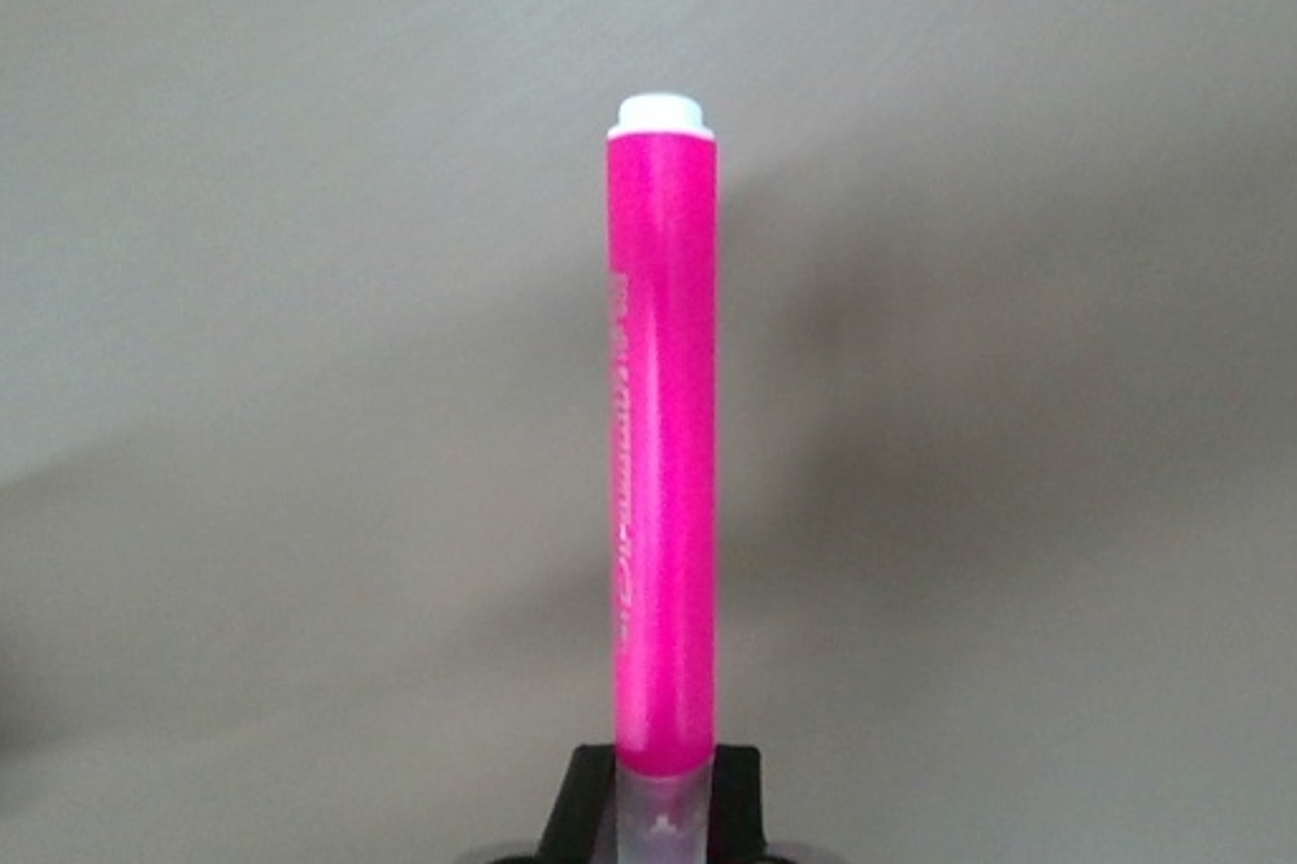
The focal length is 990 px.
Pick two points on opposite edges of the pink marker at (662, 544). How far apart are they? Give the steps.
True size ~ 1.3 cm
Edges: (616, 544), (713, 544)
Size in the image = 713 - 616 = 97 px
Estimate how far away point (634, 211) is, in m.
0.121
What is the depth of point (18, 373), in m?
0.258
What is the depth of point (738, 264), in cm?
24.3
